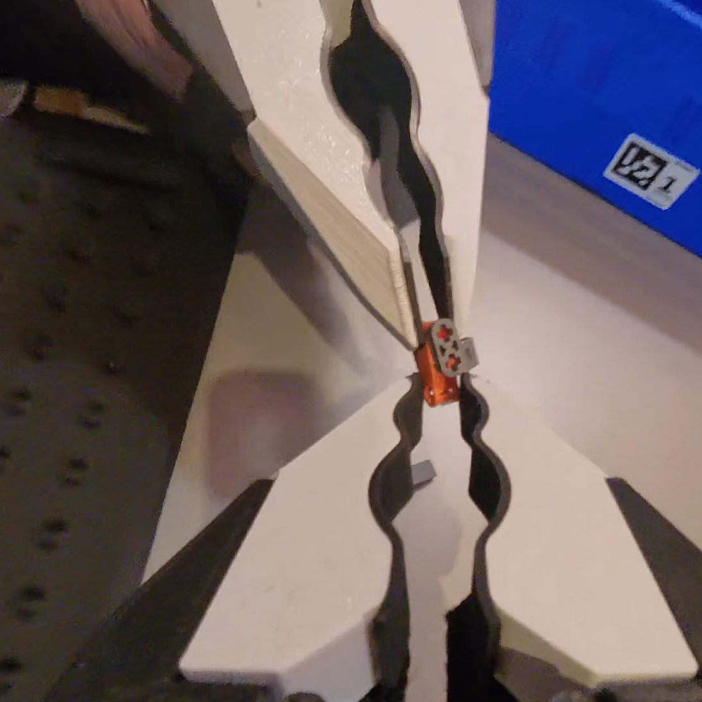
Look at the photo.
<question>Out of the point at <246, 268> and the point at <91, 321>, which one is the farther away?</question>
<answer>The more distant is the point at <246, 268>.</answer>
<question>distance from camera to the point at <51, 69>? A rough figure will do.</question>
<answer>0.27 meters.</answer>
<question>Checking: how far is the point at <487, 376> from my camera right now? A rough figure will do.</question>
<answer>0.24 meters, roughly.</answer>
<question>what depth is the point at <284, 455> at
A rough figure will do.</question>
<answer>Roughly 0.22 meters from the viewpoint.</answer>
<question>distance camera the point at <384, 381>
A rough figure will do.</question>
<answer>About 0.24 meters.</answer>
<question>How far is the point at <533, 394> from me, looking through this camera? A rough figure will do.</question>
<answer>Roughly 0.24 meters from the viewpoint.</answer>
<question>how far away is the point at <246, 268> from the point at <51, 69>
A rough figure will do.</question>
<answer>I get 0.12 meters.</answer>
<question>What's the distance between the point at <533, 394> and the point at <284, 455>? A rough figure will do.</question>
<answer>Close to 0.12 meters.</answer>
